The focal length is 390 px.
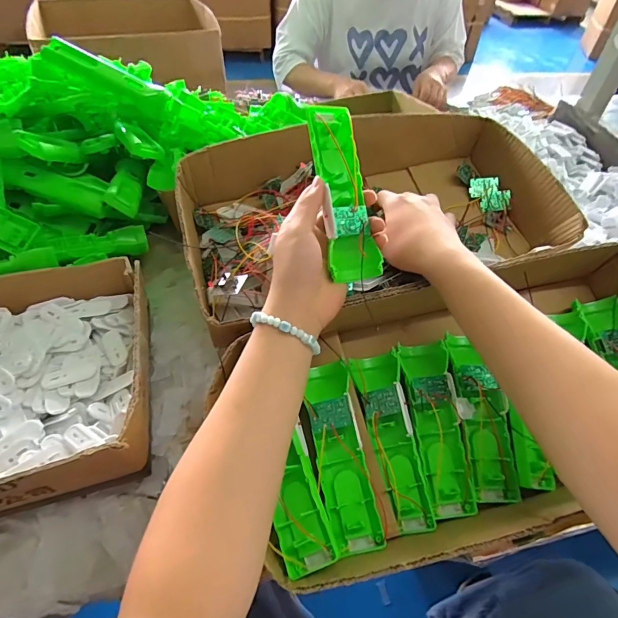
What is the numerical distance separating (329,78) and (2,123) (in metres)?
0.709

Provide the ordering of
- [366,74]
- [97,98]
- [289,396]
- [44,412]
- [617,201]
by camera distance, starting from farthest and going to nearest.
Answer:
[366,74]
[617,201]
[97,98]
[44,412]
[289,396]

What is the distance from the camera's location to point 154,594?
231 mm

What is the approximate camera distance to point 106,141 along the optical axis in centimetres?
54.6

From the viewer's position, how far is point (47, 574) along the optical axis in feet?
1.064

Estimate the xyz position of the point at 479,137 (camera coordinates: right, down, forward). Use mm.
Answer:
(234, -236, 541)

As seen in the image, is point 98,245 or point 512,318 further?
point 98,245

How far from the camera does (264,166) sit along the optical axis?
1.643 feet

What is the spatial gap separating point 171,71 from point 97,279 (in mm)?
1277

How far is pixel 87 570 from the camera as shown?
0.327m

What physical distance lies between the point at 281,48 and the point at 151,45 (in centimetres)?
56.0

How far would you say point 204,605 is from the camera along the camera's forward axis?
22.8 centimetres

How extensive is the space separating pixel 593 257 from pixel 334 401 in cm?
30.8

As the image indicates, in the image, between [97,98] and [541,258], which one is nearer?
[541,258]

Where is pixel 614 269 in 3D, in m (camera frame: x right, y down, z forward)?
(0.331, -0.043, 0.426)

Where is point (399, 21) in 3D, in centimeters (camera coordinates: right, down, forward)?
(23.2, -73.9, 101.4)

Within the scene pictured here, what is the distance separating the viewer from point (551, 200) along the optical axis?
0.467 meters

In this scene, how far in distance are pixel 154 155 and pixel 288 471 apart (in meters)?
0.423

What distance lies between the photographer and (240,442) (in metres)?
0.281

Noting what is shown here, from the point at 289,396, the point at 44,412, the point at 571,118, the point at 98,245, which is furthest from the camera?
the point at 571,118

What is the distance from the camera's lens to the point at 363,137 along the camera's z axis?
0.495m

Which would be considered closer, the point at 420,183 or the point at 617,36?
the point at 420,183

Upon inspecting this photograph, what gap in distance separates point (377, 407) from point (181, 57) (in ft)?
4.815
